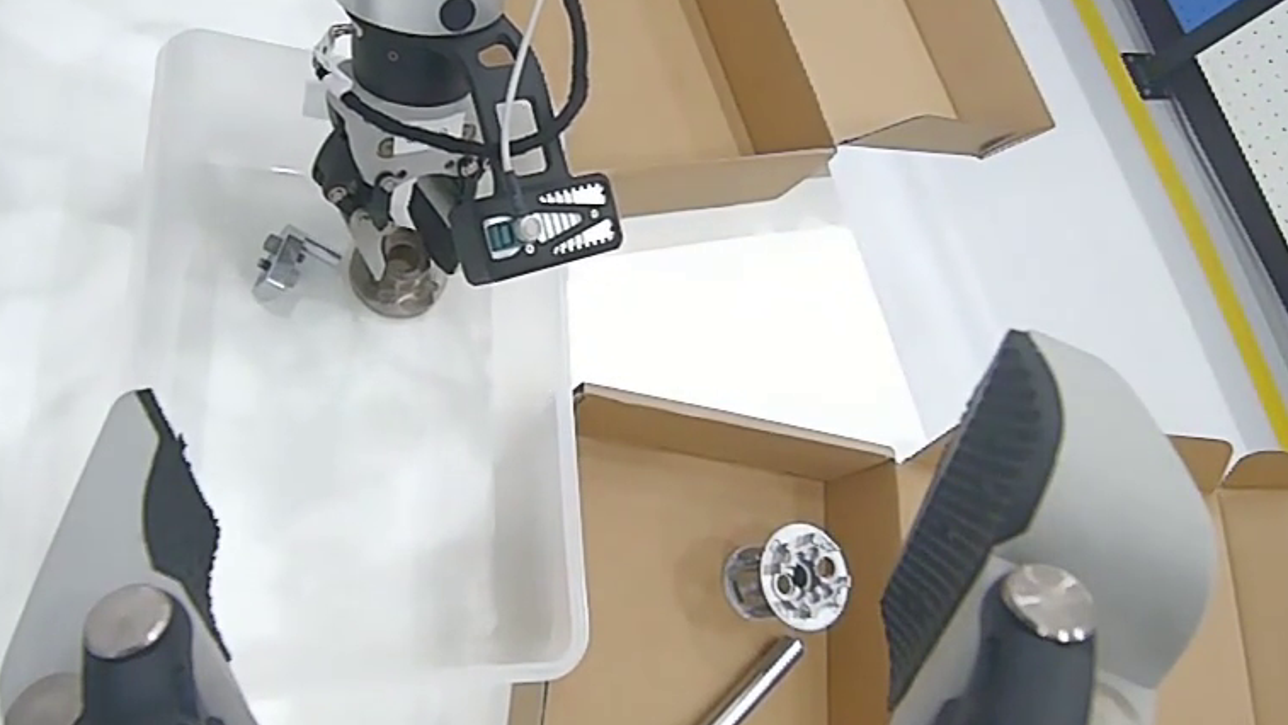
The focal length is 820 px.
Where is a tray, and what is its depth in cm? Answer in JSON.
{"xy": [385, 473], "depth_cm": 44.0}
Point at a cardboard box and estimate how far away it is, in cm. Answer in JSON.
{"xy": [802, 5], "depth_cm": 63.8}
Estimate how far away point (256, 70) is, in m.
0.419
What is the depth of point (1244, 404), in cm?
167.9
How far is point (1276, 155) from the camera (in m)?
1.732
